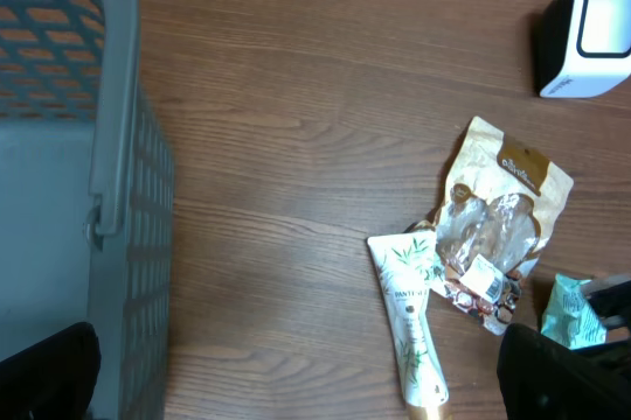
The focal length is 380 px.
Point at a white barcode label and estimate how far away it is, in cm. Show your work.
Position in the image: (482, 279)
Endpoints: (470, 268), (501, 291)
Span in the image = sqrt((501 - 470)**2 + (291 - 268)**2) = 39 px
Actual span ~ 4.6 cm
Distance = focal length * actual span / span in the image = 380 * 4.6 / 39 = 44.8 cm
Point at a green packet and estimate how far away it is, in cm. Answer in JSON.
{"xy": [573, 326], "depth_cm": 41.7}
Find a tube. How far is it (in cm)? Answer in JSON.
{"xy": [409, 266], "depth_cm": 43.1}
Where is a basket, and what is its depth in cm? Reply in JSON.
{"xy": [46, 167], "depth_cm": 44.2}
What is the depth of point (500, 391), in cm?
8.6
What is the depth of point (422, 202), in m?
0.472
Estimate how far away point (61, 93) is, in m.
0.376
